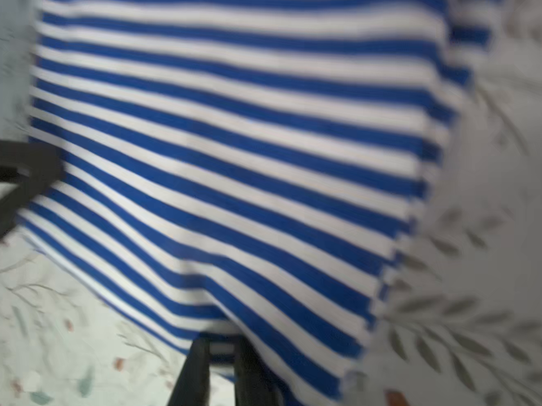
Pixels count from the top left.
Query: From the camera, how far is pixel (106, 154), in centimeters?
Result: 10.1 cm
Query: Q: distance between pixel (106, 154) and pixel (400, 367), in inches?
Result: 4.8 in
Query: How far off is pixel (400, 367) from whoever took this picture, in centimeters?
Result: 9.1 cm
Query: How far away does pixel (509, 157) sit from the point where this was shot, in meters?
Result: 0.082 m
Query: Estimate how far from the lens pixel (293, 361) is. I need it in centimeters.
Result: 8.7 cm
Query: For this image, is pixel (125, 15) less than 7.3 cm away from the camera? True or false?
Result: false
